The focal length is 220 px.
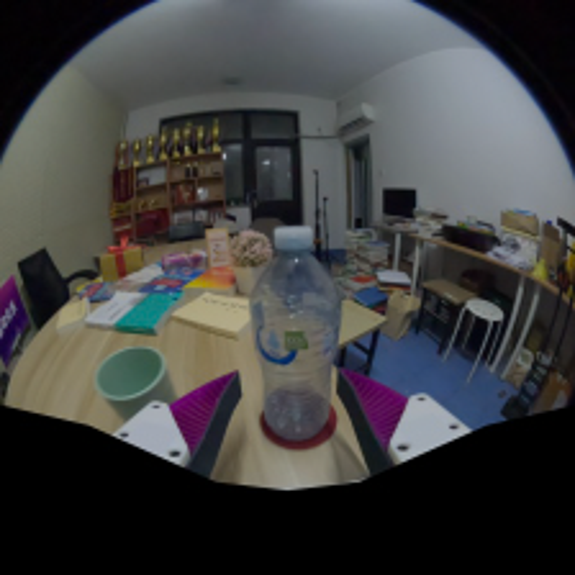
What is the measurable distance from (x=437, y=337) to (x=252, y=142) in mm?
3728

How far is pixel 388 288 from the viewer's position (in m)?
1.845

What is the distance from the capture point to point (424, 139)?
166.0cm

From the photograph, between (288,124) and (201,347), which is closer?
(201,347)

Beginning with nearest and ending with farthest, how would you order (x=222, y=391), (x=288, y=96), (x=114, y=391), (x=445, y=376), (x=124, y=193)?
(x=222, y=391)
(x=114, y=391)
(x=445, y=376)
(x=124, y=193)
(x=288, y=96)

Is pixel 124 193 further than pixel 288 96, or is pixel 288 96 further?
pixel 288 96

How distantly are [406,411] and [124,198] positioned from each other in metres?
3.736

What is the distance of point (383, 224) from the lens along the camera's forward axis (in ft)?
8.290

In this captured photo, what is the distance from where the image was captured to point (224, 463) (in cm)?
17.1

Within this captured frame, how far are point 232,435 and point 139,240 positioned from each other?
138.82 inches

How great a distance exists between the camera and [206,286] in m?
0.619

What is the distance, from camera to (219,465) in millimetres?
166

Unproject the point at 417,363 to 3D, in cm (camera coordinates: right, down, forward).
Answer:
(94.1, 56.5, 138.0)

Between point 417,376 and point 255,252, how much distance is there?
4.530 feet

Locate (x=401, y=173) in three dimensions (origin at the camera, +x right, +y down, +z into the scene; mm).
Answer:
(1387, -1390, 2244)

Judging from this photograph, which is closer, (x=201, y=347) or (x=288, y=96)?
(x=201, y=347)

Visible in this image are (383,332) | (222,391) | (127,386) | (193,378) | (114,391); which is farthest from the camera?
(383,332)

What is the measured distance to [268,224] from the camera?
10.154 ft

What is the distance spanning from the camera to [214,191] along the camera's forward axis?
307.9 cm

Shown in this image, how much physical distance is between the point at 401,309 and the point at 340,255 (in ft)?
8.272

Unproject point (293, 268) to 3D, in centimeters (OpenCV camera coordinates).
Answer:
(0.3, -1.2, 14.4)

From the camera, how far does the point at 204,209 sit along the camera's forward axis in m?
3.125

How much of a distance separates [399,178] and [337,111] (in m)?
2.238
